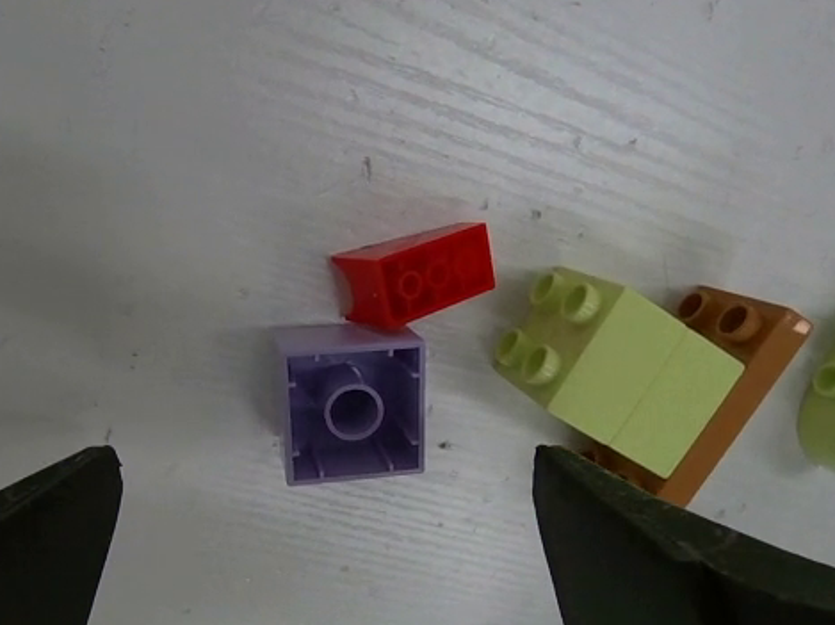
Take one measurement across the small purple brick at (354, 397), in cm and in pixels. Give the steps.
Actual size ~ 3.5 cm
Edges: (348, 325), (361, 477)
Size in pixels = sqrt((361 - 348)**2 + (477 - 325)**2) = 153 px
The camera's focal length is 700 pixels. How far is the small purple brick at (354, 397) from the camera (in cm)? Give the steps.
Distance from the camera = focal length * actual size / size in pixels = 700 * 3.5 / 153 = 16.0 cm
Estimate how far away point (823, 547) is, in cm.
21.9
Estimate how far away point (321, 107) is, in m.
0.153
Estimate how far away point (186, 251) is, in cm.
15.7
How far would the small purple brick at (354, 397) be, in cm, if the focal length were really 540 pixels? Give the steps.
Distance from the camera = focal length * actual size / size in pixels = 540 * 3.5 / 153 = 12.4 cm
